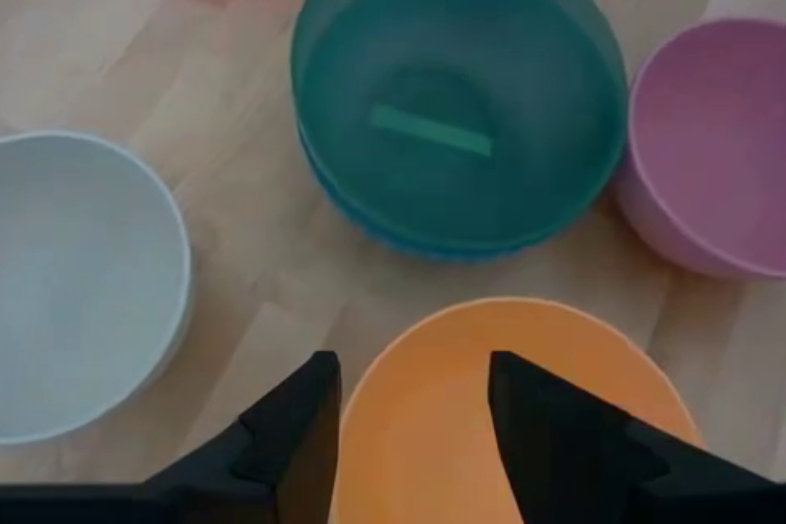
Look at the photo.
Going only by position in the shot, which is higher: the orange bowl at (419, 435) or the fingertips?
the fingertips

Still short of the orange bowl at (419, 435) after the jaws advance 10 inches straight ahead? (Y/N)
N

